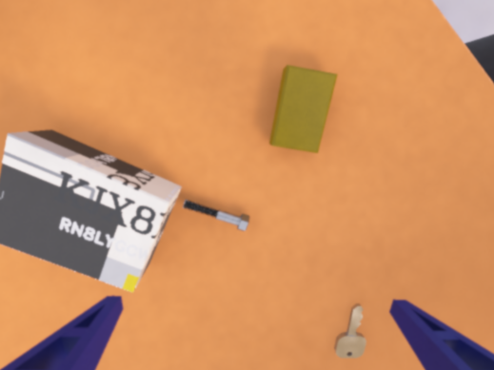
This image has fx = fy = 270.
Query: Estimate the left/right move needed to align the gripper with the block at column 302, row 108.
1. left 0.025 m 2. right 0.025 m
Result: 2
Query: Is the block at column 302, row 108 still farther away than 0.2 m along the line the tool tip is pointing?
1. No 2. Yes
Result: 1
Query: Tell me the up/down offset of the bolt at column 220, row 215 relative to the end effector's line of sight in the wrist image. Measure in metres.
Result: Up 0.001 m.
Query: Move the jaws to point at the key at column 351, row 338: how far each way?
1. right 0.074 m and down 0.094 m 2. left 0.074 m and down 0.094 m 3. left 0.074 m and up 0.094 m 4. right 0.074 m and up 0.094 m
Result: 1
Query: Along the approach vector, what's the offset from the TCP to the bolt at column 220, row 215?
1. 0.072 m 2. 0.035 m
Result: 1
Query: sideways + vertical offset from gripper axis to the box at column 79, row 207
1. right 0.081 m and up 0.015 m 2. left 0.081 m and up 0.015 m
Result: 2
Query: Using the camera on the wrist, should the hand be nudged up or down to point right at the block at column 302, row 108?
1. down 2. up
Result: 2
